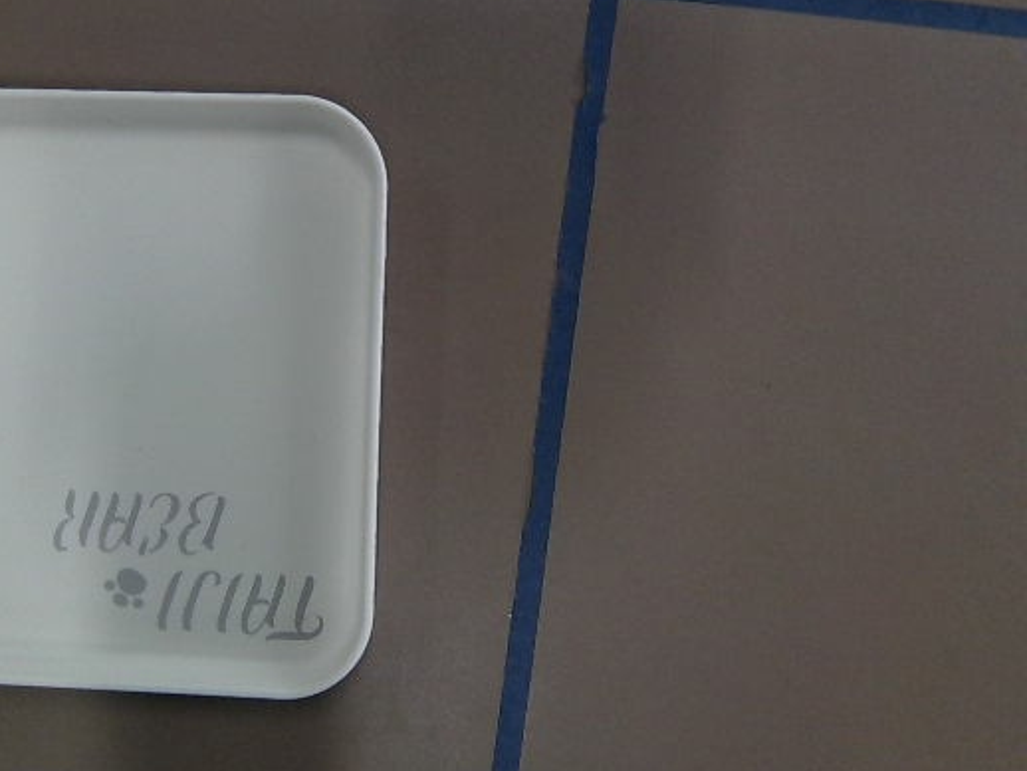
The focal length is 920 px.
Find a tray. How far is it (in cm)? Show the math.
Pixel: (68, 324)
Opposite edges: (60, 684), (73, 91)
Span in pixels = √((73 − 60)² + (684 − 91)²) = 593 px
Physical span ≈ 22.4 cm
Distance from the camera = focal length × physical span ÷ span in pixels = 920 × 22.4 ÷ 593 = 34.8 cm
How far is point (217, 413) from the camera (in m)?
0.348
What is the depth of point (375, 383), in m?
0.342
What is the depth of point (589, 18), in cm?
34.0
